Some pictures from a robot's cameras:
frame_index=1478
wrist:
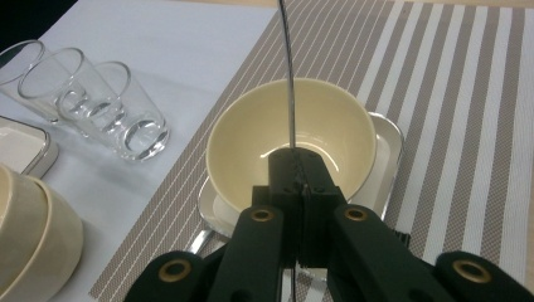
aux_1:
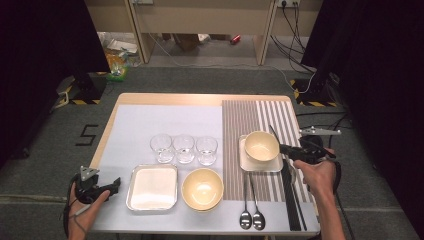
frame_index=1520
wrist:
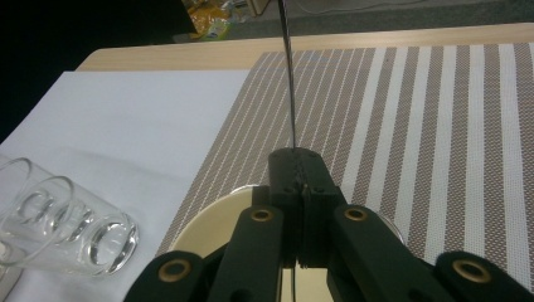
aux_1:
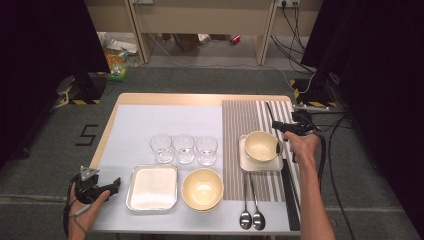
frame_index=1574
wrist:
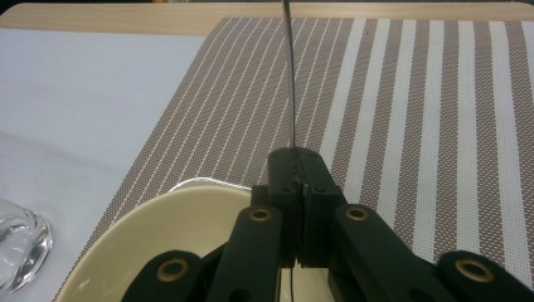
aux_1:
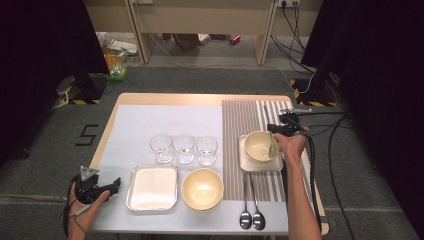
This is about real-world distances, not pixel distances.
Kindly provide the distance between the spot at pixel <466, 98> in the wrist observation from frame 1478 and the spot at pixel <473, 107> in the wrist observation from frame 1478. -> 0.012 m.
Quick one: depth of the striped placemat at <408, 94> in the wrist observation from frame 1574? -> 0.215 m.
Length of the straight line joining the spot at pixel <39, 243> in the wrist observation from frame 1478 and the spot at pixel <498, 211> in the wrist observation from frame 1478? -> 0.344 m.
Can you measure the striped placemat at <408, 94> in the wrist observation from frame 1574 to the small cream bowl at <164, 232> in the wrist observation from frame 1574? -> 0.201 m.
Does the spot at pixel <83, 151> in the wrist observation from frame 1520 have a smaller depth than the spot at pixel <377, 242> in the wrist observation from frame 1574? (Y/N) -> N.
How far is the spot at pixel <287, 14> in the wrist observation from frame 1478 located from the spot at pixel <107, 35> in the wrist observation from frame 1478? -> 0.309 m.
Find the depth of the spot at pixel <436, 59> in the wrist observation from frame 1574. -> 0.228 m.
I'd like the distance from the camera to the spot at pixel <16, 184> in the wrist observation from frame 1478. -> 0.199 m.
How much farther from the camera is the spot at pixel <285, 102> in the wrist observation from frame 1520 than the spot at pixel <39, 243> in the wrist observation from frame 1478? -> 0.113 m.
